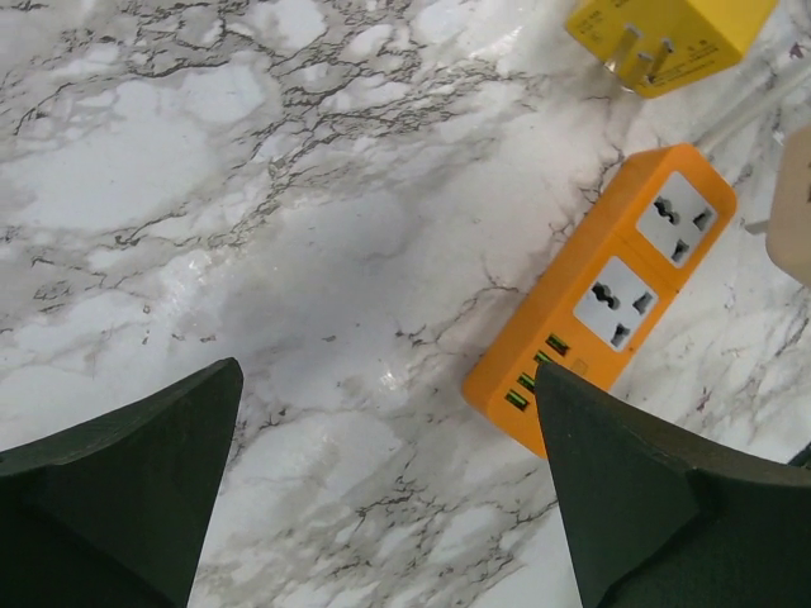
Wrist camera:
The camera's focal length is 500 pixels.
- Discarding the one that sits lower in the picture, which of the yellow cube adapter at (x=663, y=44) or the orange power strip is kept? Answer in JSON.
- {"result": "the yellow cube adapter"}
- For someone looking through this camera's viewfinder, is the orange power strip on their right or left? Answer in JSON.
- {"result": "right"}
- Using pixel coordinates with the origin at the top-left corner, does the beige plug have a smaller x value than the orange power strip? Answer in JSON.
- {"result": "no"}
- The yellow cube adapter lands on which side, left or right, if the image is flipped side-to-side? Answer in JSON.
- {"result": "left"}
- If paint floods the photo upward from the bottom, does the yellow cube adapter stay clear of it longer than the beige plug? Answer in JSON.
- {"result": "yes"}
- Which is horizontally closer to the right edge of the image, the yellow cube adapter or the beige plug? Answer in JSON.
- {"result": "the beige plug"}
